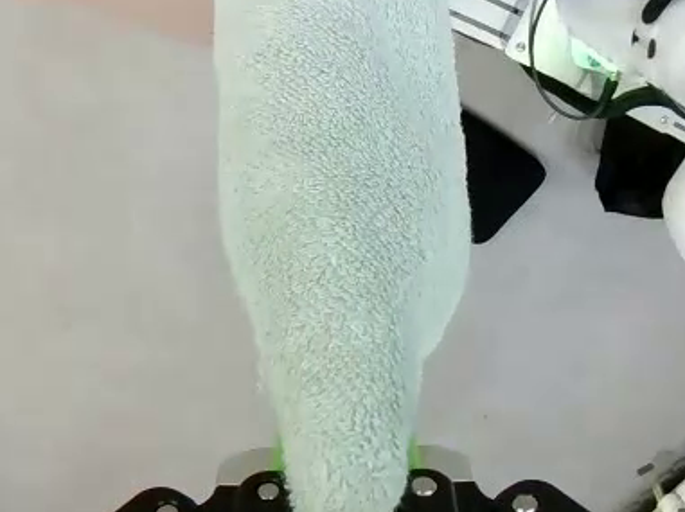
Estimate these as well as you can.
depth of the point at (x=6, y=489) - 2.288 m
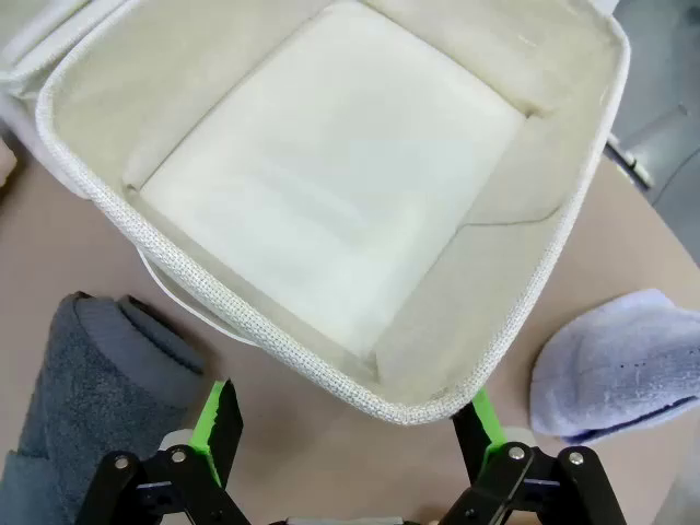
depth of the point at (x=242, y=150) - 0.265 m
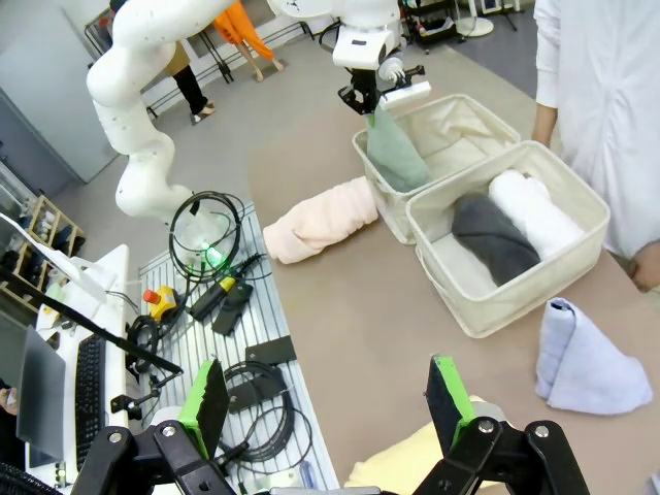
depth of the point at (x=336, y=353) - 0.644 m
